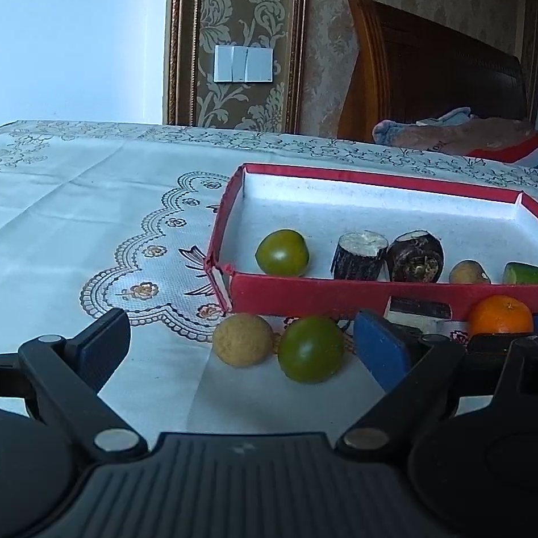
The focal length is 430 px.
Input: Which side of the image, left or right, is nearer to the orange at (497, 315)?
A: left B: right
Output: B
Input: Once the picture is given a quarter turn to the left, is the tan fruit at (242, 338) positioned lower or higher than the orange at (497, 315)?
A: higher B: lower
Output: B
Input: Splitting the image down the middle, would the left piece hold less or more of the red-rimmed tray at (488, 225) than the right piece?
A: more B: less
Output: B
